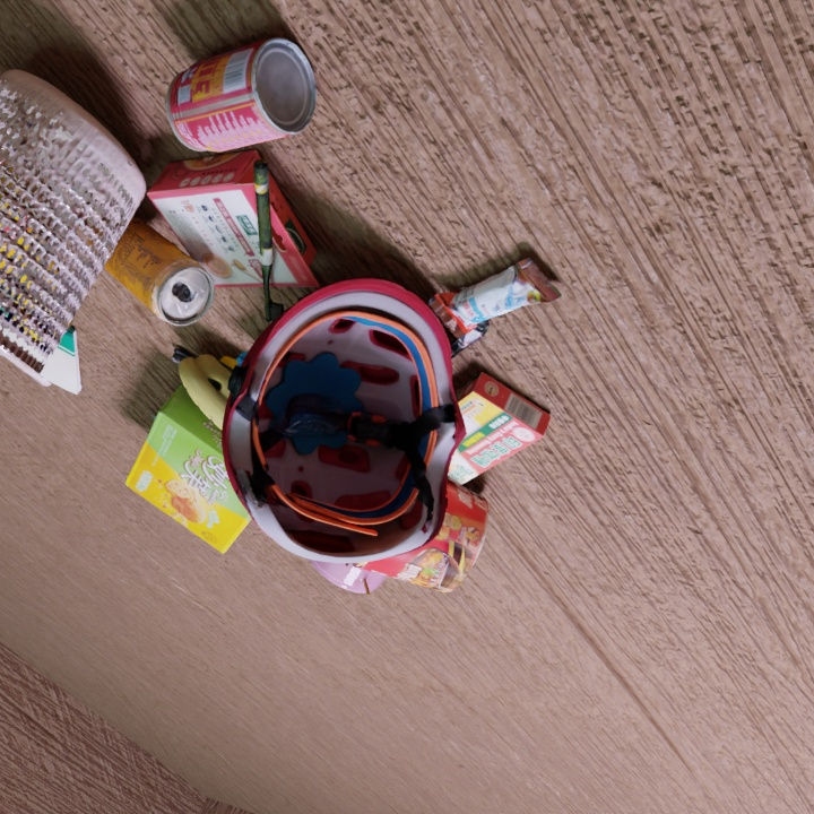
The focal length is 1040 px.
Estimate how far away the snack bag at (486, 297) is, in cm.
81.6
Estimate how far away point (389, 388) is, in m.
0.833
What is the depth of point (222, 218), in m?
0.852
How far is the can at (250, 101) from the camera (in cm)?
74.3
